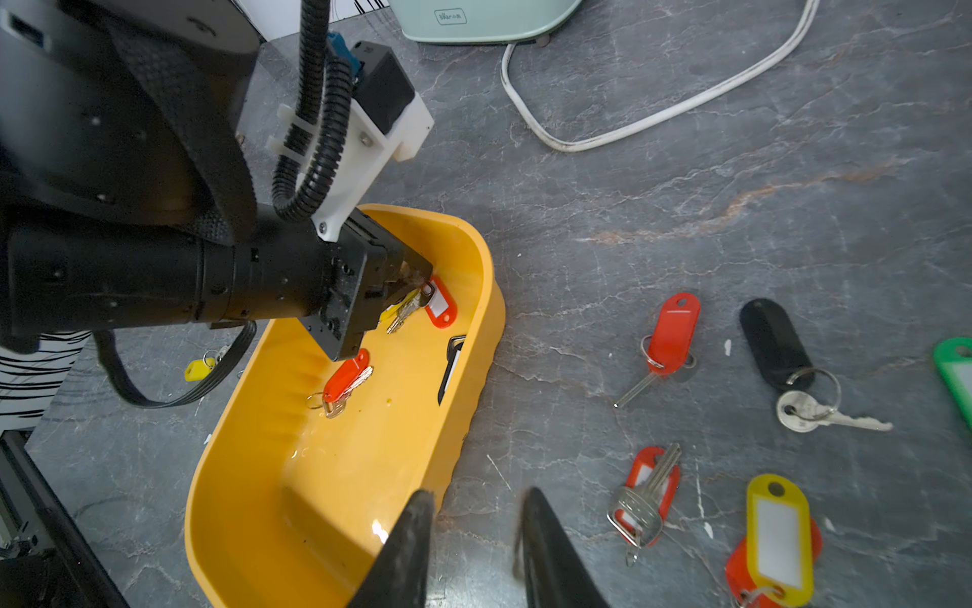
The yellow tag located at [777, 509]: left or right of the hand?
That's right.
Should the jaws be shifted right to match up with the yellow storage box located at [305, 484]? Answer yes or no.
no
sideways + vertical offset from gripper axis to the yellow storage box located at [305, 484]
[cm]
The gripper should go 13.6 cm to the left and 15.1 cm down.
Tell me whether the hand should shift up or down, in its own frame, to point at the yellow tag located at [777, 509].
In gripper coordinates, pointing straight at the yellow tag located at [777, 509] requires the gripper to move down.
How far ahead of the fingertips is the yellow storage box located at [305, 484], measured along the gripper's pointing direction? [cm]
Roughly 11.6 cm ahead of the tips.
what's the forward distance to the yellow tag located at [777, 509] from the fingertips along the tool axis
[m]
That'd be 0.040 m.
